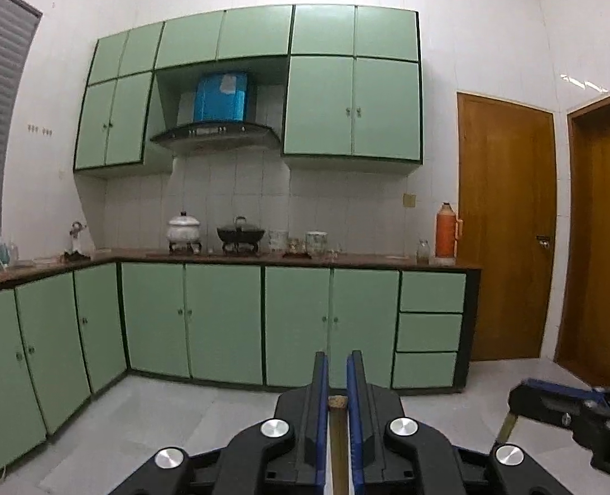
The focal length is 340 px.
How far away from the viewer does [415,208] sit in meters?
2.263

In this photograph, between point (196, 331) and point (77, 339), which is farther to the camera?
point (196, 331)

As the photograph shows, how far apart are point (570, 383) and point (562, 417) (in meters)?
2.474

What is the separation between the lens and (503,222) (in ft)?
7.273

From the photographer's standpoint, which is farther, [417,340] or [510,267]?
[510,267]

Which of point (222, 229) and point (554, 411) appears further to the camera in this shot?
point (222, 229)

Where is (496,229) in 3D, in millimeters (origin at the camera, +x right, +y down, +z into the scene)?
(1391, -149, 2225)

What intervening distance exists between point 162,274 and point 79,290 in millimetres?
519

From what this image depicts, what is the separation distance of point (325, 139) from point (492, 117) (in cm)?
137.4

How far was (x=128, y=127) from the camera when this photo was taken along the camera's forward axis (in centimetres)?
195.2

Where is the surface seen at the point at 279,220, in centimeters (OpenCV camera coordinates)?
(-17.3, -18.6, 234.3)

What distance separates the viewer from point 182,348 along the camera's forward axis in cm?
190.6

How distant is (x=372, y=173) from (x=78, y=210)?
2.153 metres

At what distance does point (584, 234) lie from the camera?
6.554ft

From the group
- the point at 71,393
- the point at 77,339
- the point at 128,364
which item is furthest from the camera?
the point at 128,364

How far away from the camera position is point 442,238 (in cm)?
187.2

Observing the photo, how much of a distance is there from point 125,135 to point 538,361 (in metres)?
3.478

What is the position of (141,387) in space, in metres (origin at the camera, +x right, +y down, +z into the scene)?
(-1.027, 0.834, 1.807)

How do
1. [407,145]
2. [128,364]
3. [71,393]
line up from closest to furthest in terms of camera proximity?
[71,393] → [407,145] → [128,364]

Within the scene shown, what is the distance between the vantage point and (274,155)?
2.327 metres

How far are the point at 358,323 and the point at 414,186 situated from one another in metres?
1.064

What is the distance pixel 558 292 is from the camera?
7.019ft

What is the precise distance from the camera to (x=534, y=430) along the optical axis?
128.4 cm
